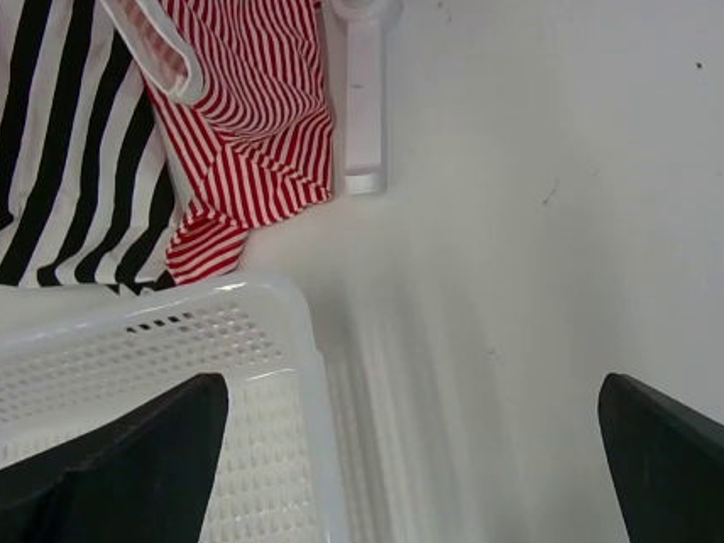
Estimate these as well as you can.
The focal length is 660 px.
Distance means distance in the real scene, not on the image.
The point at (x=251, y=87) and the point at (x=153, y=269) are 6.9 inches apart.
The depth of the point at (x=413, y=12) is 22.6 inches.
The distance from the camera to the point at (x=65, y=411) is 20.9 inches.
